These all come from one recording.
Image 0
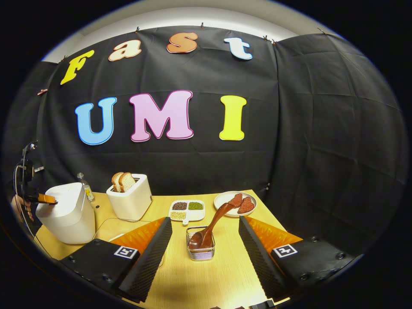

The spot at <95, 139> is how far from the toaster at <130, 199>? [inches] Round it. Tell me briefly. ~20 inches
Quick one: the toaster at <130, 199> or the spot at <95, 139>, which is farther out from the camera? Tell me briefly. My answer is the spot at <95, 139>.
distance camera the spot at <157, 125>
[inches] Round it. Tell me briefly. Its depth is about 28 inches.
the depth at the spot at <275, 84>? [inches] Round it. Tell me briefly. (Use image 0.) I'd say 31 inches.
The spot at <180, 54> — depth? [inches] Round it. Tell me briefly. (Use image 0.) The depth is 25 inches.
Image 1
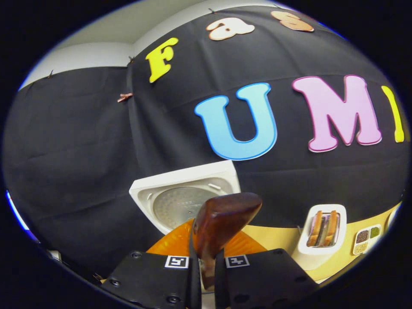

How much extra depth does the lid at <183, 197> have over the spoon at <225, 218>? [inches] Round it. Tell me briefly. The lid at <183, 197> is 9 inches farther back.
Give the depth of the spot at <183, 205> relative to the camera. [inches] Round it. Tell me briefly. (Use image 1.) About 12 inches.
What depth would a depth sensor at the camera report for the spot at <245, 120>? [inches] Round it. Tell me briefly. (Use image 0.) Around 32 inches.
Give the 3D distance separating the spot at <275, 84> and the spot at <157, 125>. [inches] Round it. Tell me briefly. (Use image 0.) About 35 inches, straight-line.
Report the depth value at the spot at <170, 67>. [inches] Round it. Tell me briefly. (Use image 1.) It's 23 inches away.
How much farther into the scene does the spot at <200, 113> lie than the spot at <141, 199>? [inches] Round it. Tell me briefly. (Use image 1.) It's 11 inches deeper.
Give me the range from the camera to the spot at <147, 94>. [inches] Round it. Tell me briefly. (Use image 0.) It's about 26 inches away.
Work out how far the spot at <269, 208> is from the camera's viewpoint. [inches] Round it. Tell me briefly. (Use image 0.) Approximately 37 inches.
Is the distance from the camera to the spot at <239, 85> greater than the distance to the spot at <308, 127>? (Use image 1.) yep
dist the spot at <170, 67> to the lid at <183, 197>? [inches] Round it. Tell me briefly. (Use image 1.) Straight line: 28 inches.
